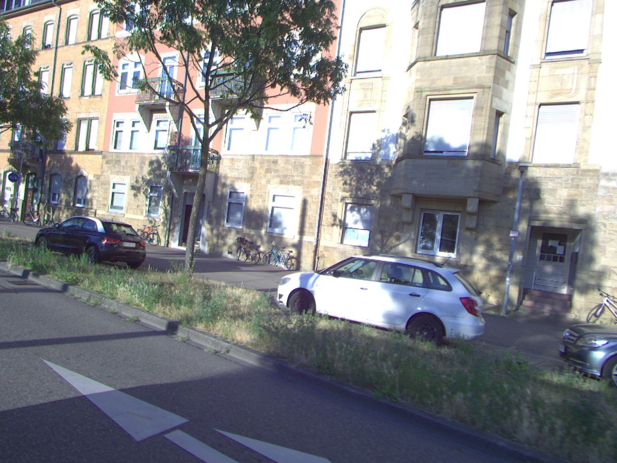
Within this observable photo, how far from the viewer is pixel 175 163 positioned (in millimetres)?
20699

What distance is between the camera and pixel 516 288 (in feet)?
45.8

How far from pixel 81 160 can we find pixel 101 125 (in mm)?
2659

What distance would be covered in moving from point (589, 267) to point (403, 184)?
21.4 feet

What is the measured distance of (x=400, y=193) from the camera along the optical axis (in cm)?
1498

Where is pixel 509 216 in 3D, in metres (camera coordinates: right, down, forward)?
(7.16, -0.52, 14.19)

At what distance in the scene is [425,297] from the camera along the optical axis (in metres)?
6.95

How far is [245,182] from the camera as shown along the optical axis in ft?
62.1

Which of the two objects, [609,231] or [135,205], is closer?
[609,231]

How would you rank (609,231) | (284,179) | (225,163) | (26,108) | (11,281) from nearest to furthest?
(11,281) → (609,231) → (26,108) → (284,179) → (225,163)

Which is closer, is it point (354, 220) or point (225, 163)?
point (354, 220)

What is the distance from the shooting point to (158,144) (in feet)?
71.7

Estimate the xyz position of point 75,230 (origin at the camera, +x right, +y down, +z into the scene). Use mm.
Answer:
(-7042, -35, 11270)

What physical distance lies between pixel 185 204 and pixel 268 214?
539 cm

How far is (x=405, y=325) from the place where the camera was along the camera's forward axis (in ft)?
23.1

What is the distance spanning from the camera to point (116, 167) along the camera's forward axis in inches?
902

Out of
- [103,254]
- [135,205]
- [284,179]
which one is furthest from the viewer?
[135,205]

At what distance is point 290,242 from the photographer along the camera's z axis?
17.7 meters

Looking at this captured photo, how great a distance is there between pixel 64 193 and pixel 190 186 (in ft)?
36.0

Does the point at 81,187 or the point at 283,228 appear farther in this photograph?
the point at 81,187

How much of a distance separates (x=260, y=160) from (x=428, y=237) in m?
9.58

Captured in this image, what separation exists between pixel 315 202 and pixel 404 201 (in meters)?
4.15

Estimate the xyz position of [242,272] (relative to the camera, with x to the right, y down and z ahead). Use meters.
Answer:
(-2.56, 1.54, 14.68)
